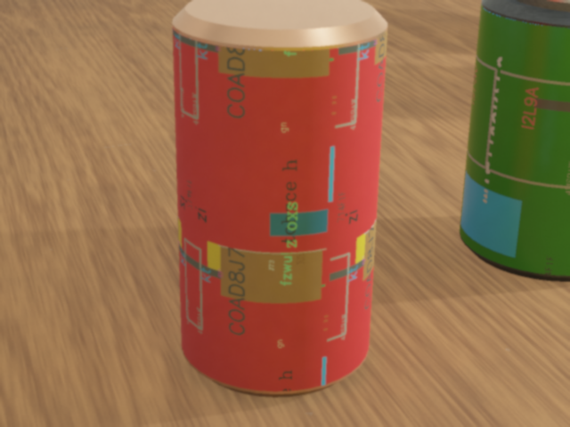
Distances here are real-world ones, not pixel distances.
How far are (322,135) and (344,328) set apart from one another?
0.069 m

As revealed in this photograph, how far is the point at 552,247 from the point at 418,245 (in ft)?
0.205

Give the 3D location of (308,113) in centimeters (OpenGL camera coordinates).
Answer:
(0.7, 2.9, -28.2)

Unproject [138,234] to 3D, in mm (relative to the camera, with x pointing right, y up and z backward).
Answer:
(-65, -9, -440)

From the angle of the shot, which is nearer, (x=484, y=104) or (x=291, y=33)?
(x=291, y=33)

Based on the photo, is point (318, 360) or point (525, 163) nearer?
point (318, 360)

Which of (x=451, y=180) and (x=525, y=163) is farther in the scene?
(x=451, y=180)

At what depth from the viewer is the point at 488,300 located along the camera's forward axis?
38.9 centimetres

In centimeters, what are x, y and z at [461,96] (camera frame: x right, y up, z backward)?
(11.5, 7.6, -64.5)

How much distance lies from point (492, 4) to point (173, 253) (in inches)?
6.56

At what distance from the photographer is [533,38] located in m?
0.367

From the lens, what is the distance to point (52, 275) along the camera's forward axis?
1.318 ft

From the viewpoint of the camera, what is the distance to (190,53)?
0.287 meters

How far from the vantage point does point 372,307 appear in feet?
1.252

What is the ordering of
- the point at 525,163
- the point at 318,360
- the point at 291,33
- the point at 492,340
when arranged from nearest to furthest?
1. the point at 291,33
2. the point at 318,360
3. the point at 492,340
4. the point at 525,163

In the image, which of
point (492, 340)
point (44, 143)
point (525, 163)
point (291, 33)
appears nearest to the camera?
point (291, 33)

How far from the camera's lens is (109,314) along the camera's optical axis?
1.224 ft

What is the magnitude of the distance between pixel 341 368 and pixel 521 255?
4.44 inches

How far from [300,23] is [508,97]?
5.08 inches

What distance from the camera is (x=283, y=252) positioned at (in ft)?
0.980

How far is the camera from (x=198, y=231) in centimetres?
30.8

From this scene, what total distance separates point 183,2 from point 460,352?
0.627 metres

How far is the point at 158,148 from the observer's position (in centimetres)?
54.4
